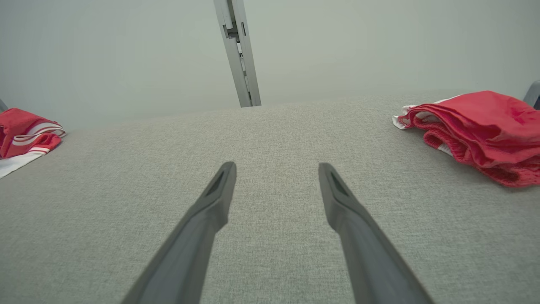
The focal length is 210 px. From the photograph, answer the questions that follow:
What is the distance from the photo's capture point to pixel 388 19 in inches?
22.43

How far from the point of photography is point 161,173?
27.7 cm

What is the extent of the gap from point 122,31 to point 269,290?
31.81 inches

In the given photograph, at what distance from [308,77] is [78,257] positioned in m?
0.674

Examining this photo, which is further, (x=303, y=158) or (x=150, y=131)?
(x=150, y=131)

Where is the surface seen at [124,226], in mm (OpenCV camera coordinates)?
(-155, 80, 218)

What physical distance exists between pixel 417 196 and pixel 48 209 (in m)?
0.433

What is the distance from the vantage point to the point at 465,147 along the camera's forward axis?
204 mm

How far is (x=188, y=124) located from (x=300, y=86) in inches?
17.04

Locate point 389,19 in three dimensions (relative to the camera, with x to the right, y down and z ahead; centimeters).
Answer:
(33.8, -37.1, 57.1)

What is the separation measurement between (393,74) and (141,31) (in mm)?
797

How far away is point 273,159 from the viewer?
0.869 feet

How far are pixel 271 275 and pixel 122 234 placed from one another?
16.0 centimetres

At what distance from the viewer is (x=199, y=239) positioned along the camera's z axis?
2.65 inches

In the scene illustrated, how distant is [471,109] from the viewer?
206mm

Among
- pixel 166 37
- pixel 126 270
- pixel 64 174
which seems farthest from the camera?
pixel 166 37

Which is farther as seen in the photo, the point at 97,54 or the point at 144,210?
the point at 97,54

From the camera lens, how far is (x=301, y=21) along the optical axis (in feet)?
1.929

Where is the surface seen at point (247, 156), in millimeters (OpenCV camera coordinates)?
(-29, 7, 276)

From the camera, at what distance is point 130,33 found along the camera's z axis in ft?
2.053

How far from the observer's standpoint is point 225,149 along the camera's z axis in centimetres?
29.9

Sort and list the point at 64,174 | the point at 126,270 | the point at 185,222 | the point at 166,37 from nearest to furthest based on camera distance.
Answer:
the point at 185,222 < the point at 126,270 < the point at 64,174 < the point at 166,37

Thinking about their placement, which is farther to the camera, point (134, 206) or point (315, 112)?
point (315, 112)
